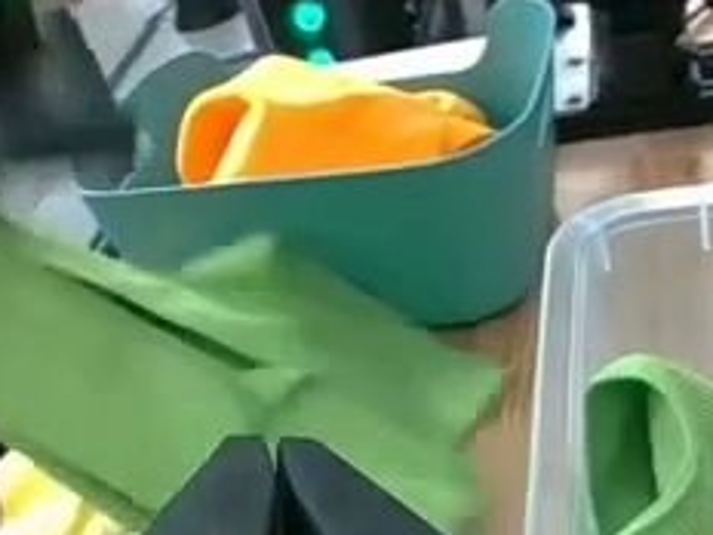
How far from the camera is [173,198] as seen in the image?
54.3 centimetres

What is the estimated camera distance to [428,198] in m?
0.51

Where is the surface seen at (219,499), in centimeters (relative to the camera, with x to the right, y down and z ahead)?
(-1.2, 2.0, 8.5)

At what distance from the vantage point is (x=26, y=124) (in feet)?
1.02

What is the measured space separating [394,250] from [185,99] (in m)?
0.24

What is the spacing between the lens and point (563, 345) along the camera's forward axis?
336mm

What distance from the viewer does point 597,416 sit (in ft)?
0.94

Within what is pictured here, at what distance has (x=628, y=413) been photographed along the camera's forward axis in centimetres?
28.1

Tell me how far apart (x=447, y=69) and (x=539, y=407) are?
0.42m

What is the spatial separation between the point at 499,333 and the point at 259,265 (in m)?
0.14

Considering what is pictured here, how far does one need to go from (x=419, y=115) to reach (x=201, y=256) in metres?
0.15

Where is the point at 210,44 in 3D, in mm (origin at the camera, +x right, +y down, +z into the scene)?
(-518, -777, 3483)

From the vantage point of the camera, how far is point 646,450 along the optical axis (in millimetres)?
281

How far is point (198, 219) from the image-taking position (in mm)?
551

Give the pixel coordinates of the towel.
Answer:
[189,358]
